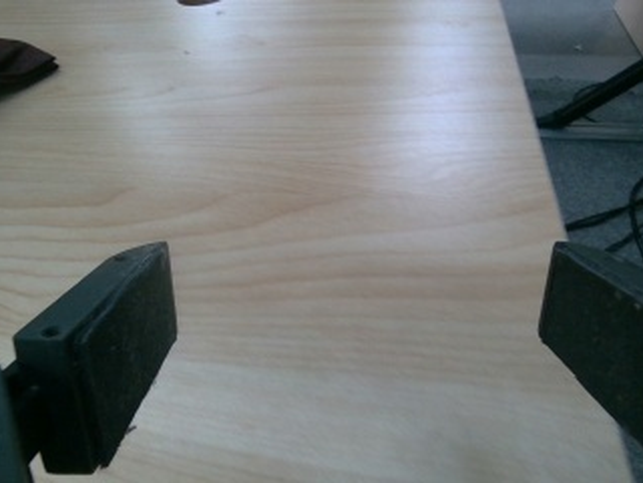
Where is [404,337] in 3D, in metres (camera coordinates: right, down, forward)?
(0.029, 0.033, 0.151)

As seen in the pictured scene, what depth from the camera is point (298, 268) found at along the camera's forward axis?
0.573 feet

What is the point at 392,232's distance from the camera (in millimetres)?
183

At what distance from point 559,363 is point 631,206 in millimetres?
1141

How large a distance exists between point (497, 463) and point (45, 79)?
0.356m

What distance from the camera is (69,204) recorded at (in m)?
0.215

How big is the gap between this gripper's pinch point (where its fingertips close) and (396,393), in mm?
51

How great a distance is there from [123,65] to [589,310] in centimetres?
33.1

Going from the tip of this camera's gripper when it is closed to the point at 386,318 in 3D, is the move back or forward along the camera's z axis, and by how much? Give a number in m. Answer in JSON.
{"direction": "forward", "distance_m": 0.044}

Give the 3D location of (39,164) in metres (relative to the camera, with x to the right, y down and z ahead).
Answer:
(-0.156, -0.043, 0.240)

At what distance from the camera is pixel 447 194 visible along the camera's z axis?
0.195 m

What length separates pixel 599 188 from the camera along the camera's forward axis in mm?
1111

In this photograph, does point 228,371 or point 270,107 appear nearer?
point 228,371

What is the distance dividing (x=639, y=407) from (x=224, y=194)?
0.177 meters

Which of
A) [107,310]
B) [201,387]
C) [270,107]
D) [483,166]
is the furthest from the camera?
[270,107]

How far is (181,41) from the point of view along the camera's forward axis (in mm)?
331

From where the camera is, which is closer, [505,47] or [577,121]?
[505,47]

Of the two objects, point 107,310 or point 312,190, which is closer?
point 107,310

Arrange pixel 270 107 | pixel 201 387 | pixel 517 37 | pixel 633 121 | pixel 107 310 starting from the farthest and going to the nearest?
pixel 517 37
pixel 633 121
pixel 270 107
pixel 201 387
pixel 107 310

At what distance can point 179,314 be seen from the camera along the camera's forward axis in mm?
165

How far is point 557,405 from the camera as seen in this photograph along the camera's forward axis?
13.1 centimetres

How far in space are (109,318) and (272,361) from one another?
87mm

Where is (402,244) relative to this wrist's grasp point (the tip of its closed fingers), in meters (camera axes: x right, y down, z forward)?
(0.024, -0.005, 0.066)

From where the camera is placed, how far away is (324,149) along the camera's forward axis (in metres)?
0.224

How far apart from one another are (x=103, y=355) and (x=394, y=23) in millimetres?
318

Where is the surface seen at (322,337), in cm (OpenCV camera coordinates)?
(0.0, 3.4, 15.4)

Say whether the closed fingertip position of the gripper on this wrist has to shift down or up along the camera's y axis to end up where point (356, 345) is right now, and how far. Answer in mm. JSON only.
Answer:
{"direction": "down", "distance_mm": 29}
